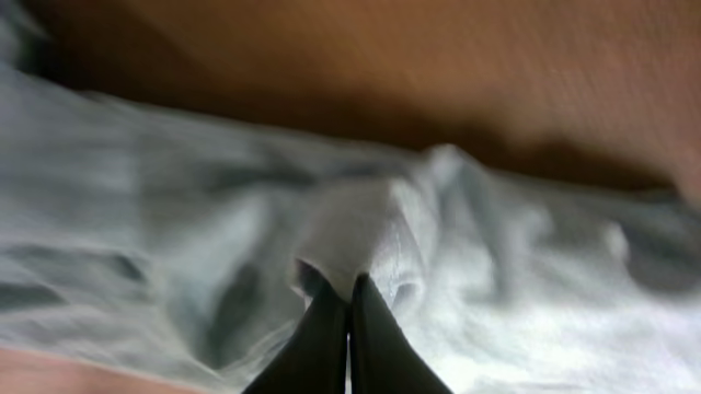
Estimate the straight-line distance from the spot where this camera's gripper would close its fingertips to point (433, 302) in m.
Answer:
0.069

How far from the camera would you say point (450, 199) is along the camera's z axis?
0.142 m

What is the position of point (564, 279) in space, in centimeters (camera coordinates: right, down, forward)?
(8.9, 3.4, 14.4)

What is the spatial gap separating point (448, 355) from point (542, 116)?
0.112 metres

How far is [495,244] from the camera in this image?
0.143 m

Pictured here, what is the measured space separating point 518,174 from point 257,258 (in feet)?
0.373

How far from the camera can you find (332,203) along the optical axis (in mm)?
137

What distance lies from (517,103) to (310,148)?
8.1cm

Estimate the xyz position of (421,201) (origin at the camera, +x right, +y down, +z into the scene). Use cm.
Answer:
(2.9, 0.2, 13.8)

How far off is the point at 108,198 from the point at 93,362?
0.113 metres

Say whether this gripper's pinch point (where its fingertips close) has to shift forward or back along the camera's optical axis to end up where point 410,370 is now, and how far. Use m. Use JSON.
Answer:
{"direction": "back", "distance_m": 0.036}

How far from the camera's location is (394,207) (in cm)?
13.2

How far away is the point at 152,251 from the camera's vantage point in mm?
147

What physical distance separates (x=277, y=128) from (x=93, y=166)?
0.248 feet

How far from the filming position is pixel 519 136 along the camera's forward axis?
0.139 metres

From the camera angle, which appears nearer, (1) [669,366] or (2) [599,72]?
(2) [599,72]

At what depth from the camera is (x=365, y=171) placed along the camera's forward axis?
140 millimetres

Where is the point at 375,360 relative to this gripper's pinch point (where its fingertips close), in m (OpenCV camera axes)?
(0.005, -0.006, -0.033)

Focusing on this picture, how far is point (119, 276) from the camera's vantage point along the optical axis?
158 millimetres

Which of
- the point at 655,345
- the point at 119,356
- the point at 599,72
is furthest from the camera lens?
the point at 119,356

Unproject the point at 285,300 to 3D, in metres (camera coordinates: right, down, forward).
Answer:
(-0.027, 0.045, 0.153)

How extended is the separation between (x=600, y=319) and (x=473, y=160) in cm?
8.7

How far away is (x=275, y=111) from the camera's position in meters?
0.144

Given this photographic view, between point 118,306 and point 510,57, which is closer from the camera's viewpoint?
point 510,57

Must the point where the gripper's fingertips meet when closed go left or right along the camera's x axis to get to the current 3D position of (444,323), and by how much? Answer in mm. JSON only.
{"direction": "right", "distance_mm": 43}

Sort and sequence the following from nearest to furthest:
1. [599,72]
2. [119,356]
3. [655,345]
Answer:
[599,72] < [655,345] < [119,356]
